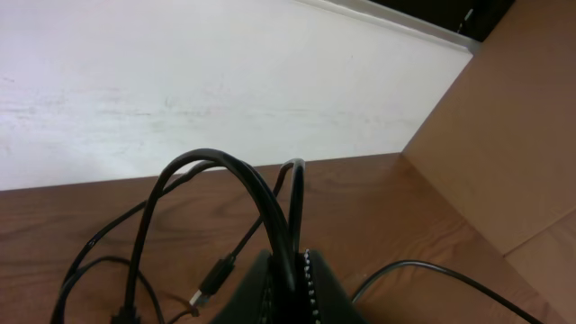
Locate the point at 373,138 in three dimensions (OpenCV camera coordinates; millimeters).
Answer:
(235, -69, 831)

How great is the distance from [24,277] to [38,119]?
0.199 meters

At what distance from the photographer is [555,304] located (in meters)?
0.686

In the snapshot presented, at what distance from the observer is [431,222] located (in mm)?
761

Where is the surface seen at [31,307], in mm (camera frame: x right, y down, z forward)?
(-301, 169, 338)

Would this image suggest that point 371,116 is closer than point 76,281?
No

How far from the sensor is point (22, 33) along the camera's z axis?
0.310 m

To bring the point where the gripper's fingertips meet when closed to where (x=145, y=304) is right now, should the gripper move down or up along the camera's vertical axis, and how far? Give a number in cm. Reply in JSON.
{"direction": "down", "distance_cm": 15.4}

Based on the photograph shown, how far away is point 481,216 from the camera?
802mm

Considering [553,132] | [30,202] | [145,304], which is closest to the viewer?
[145,304]

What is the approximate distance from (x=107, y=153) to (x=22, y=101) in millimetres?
127

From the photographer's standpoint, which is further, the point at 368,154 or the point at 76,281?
the point at 368,154

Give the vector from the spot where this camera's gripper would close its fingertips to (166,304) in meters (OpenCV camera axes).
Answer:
(-0.167, 0.159, 0.297)

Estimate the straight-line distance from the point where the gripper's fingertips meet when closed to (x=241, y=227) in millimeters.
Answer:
452

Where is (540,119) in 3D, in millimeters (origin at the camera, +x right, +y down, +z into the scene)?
(588, -101, 679)

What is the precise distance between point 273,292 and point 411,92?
0.780 metres

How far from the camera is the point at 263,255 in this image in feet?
0.285

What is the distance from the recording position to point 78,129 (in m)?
0.410

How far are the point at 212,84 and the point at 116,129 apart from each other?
16.0cm

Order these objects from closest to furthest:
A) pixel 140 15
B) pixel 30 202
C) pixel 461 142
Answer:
pixel 140 15 < pixel 30 202 < pixel 461 142

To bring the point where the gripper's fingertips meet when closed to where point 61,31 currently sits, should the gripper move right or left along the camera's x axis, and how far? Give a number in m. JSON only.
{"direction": "left", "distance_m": 0.256}

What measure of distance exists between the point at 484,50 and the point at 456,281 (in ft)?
1.929

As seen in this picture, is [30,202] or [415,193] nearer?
[30,202]

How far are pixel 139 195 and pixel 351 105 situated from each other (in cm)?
47.5

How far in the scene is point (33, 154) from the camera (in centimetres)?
40.5

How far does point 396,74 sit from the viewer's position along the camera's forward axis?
26.63 inches

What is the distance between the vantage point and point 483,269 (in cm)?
70.3
